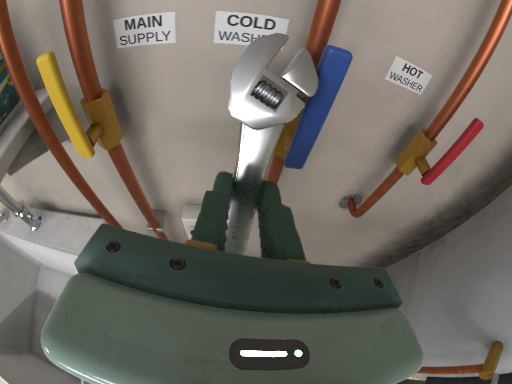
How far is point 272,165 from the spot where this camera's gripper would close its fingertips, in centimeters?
12.7

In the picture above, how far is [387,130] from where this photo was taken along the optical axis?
27.1 centimetres

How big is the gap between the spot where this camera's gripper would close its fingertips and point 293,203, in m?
0.301

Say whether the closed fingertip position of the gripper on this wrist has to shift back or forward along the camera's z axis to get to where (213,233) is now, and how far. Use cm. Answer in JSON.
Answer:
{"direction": "back", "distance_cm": 6.4}

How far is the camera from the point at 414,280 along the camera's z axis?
1.598ft

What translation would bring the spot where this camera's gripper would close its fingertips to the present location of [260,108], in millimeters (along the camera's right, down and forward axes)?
(10, -49, -27)

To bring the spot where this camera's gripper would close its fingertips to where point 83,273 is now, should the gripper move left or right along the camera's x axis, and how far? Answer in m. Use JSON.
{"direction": "left", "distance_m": 0.039}

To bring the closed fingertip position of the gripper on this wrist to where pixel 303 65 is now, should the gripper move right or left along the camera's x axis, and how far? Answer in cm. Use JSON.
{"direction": "right", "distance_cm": 3.8}

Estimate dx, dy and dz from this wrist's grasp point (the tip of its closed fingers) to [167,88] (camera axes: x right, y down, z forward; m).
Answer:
(-0.096, -0.119, 0.065)

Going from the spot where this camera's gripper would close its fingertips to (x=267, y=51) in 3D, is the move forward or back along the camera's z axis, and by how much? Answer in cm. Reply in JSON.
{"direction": "back", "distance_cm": 3.9}

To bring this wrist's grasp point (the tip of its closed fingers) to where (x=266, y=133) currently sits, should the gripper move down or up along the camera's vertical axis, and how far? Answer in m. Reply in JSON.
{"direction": "up", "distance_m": 0.035}

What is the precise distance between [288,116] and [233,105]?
1.38 inches

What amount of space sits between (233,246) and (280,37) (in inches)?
5.93

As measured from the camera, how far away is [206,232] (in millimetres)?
88

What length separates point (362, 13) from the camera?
14.2 centimetres

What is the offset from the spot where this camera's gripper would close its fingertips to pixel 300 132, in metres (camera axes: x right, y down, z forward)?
(0.044, -0.046, 0.014)

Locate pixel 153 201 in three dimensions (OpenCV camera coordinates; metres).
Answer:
(-0.220, 0.020, 0.426)

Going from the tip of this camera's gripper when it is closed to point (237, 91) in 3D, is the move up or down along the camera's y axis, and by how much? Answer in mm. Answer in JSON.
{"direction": "up", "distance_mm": 59}

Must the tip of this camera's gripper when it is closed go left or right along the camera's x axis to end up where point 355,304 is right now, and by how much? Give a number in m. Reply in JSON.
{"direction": "right", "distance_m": 0.039}
